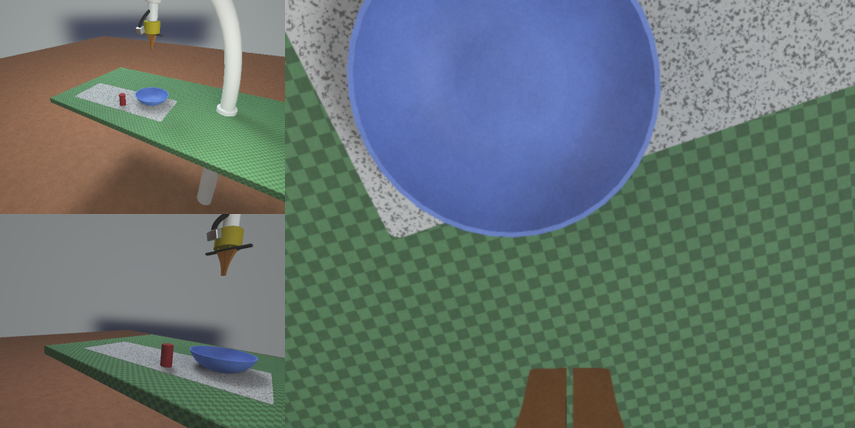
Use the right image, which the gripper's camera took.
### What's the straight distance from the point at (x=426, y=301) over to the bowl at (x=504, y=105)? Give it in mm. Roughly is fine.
154 millimeters

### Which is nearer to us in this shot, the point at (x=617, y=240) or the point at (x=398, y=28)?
the point at (x=398, y=28)

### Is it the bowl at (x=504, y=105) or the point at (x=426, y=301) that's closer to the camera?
the bowl at (x=504, y=105)

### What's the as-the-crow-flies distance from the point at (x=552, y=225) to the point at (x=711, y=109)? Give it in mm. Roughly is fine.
126 millimeters

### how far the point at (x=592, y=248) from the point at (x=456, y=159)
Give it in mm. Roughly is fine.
112 millimeters

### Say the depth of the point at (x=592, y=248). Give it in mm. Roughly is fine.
369 millimeters

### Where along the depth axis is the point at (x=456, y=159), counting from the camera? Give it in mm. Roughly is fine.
329 millimeters

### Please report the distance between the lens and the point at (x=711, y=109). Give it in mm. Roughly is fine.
335 millimeters

